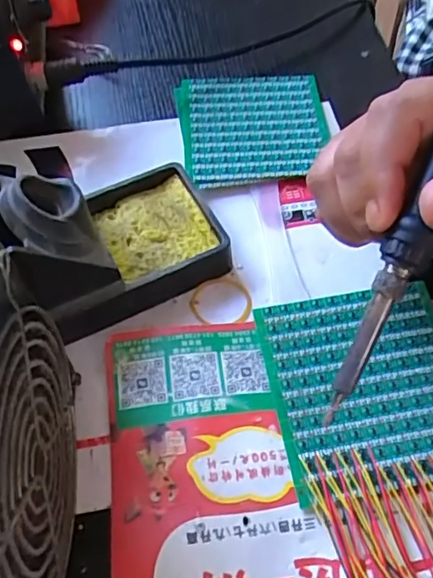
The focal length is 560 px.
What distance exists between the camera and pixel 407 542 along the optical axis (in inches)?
9.50

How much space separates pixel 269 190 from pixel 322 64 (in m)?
0.132

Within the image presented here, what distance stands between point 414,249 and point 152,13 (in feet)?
1.149

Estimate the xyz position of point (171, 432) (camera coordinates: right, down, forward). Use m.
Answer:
(-0.022, 0.068, 0.267)

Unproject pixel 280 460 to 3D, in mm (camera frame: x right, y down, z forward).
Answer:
(30, 80, 260)

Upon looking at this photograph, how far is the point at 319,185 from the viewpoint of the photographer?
24.0 centimetres

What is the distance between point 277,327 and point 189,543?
0.365 ft

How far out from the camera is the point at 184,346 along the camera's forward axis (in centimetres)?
28.7

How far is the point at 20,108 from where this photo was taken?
36.8 centimetres

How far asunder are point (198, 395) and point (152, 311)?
57 millimetres

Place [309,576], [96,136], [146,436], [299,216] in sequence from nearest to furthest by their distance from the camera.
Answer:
[309,576] < [146,436] < [299,216] < [96,136]

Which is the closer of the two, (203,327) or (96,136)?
(203,327)

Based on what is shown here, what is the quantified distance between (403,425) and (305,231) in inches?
4.93

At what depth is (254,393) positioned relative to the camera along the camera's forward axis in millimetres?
277

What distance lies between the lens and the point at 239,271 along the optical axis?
0.321 metres

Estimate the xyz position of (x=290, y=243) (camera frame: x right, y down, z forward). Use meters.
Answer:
(0.044, -0.027, 0.329)

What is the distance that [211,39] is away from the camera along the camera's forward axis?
445mm

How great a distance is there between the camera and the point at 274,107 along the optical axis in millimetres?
386

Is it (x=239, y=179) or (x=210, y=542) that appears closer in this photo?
(x=210, y=542)

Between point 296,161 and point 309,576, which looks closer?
point 309,576

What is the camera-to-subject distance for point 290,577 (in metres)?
0.235

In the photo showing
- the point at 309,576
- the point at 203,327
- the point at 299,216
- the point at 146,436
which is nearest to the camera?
the point at 309,576

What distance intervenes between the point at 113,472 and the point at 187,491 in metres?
0.036
